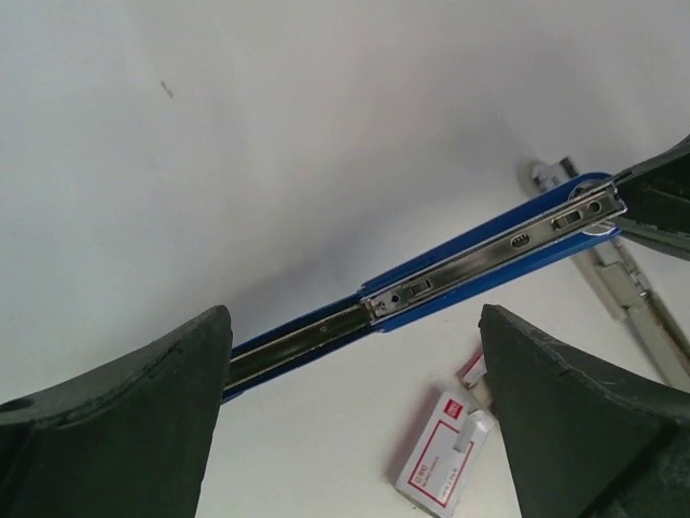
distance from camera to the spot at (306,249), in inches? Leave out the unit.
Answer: 12.0
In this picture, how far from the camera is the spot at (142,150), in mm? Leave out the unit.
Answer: 291
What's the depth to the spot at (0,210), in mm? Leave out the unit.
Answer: 254
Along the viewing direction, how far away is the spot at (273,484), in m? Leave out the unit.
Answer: 0.255
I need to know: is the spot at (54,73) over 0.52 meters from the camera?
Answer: no
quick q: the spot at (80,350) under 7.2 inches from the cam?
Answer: no
